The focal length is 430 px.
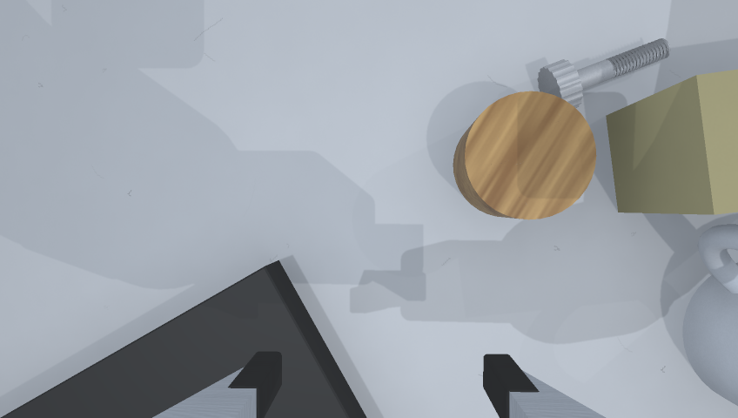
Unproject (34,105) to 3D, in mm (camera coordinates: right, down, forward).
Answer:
(-187, -58, 239)

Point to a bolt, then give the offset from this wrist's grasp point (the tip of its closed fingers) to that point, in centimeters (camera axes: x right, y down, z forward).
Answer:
[574,81], offset (8.9, -11.4, 4.4)

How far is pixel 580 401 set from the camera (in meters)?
0.218

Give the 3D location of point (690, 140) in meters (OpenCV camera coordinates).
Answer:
(0.118, -0.025, 0.157)

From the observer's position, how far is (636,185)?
0.196 m

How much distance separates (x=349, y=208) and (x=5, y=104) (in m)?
0.203

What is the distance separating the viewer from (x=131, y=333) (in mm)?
235

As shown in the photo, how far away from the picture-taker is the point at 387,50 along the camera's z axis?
0.224 meters

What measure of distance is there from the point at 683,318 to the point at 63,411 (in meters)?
0.312

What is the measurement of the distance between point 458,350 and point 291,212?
11.3 centimetres

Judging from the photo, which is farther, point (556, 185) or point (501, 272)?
point (501, 272)

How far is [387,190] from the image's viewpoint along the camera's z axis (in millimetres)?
225

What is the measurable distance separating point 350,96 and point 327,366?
13.8 centimetres

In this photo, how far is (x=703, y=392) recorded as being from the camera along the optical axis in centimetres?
21.3

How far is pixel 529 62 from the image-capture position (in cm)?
21.9

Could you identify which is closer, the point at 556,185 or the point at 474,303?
the point at 556,185

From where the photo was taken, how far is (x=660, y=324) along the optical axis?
0.215 m

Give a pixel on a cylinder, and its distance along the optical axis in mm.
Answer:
(526, 157), 180 mm
